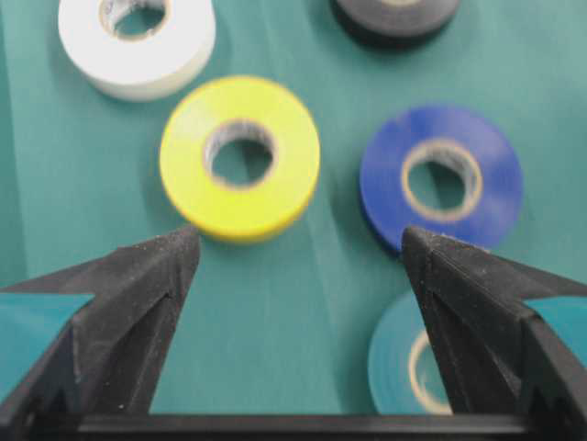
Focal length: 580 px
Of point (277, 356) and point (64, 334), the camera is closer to point (64, 334).
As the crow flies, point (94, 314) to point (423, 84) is 24.1 centimetres.
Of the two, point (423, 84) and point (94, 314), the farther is point (423, 84).
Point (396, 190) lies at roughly 26.9 centimetres from the camera.
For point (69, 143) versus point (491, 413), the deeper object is point (69, 143).
